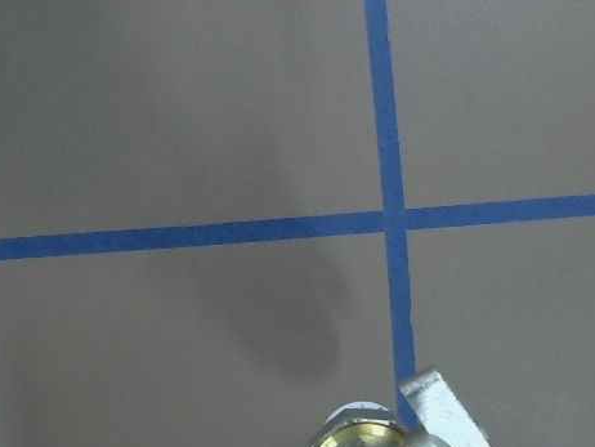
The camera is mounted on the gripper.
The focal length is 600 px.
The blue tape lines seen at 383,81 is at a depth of 276 mm.
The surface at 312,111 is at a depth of 279 mm.
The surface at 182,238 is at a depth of 284 mm.
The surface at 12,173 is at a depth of 289 mm.
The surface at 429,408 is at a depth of 197 mm.
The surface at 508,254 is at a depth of 274 mm.
